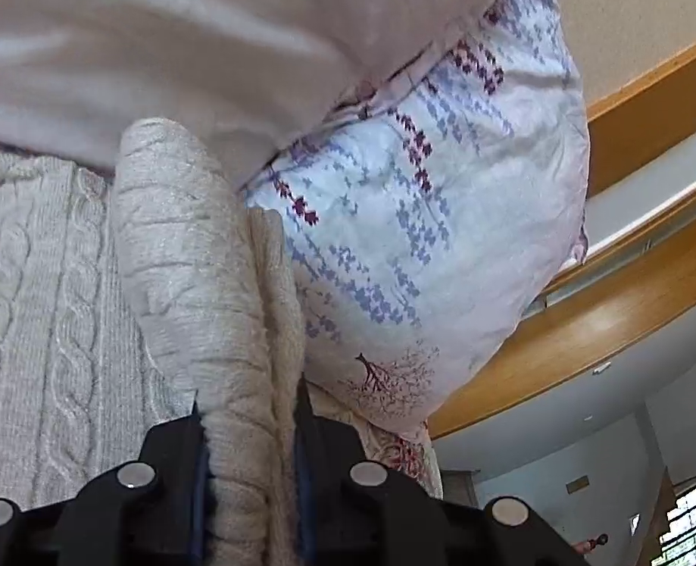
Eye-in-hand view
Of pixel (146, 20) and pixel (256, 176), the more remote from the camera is pixel (256, 176).
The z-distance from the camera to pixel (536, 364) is 1.619 m.
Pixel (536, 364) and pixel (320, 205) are 1.559 m apart.
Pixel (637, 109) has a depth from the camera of 0.464 m.
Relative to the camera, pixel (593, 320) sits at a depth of 1.568 m.
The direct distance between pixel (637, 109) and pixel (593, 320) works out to 1.285 m.
